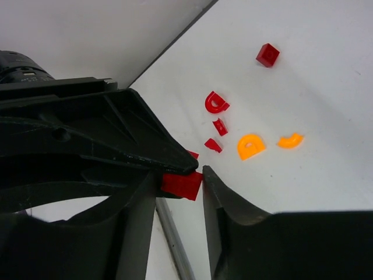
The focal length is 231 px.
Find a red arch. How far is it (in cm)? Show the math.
Position in the image: (217, 103)
Edge pixels: (207, 97), (222, 111)
Size in the image = sqrt((222 - 207)^2 + (111 - 97)^2) = 21 px
Real size: about 4.6 cm
Distance from the camera = focal length * real size / size in the image = 231 * 4.6 / 21 = 50.6 cm
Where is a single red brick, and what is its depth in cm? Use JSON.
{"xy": [182, 185], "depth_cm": 14.4}
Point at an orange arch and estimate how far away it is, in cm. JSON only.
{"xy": [250, 146], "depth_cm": 42.5}
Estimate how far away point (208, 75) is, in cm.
54.0
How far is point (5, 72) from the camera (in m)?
0.18
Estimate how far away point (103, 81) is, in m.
0.17
